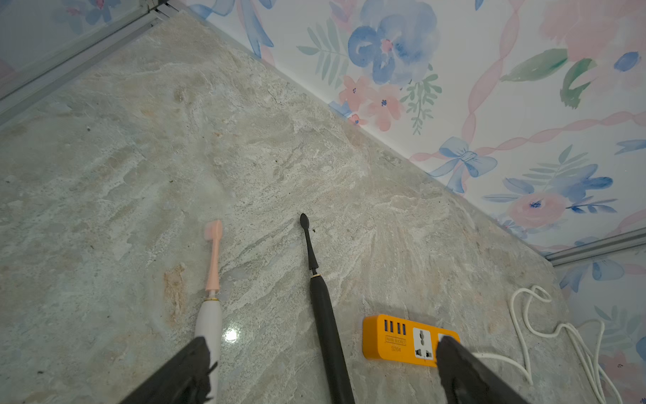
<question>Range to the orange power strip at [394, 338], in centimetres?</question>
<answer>30.0</answer>
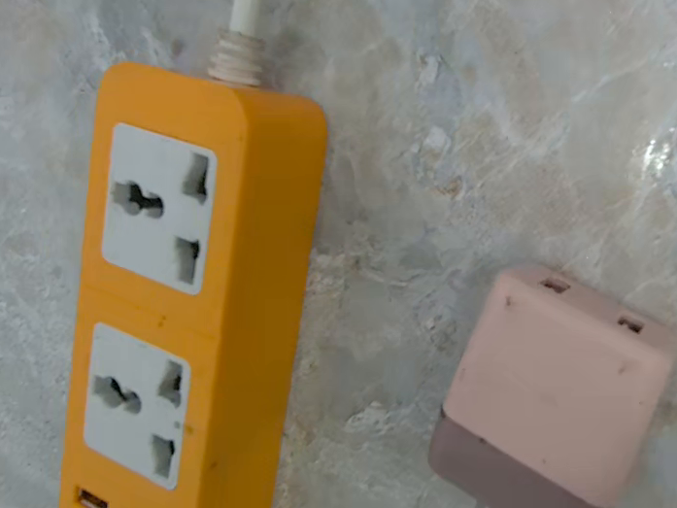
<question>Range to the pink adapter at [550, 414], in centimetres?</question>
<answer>12.6</answer>
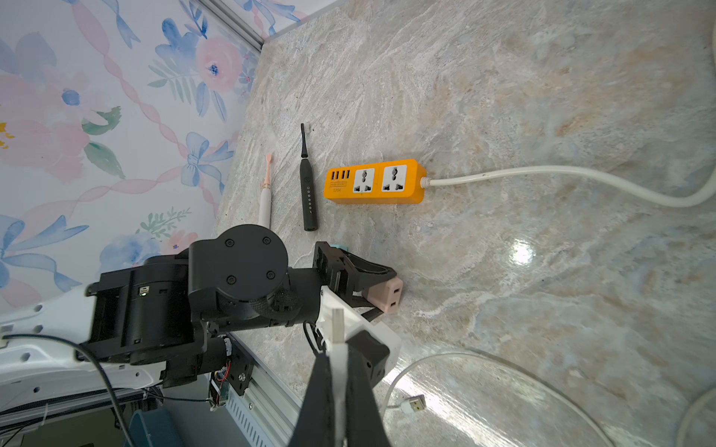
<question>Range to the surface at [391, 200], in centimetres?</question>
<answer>34.8</answer>
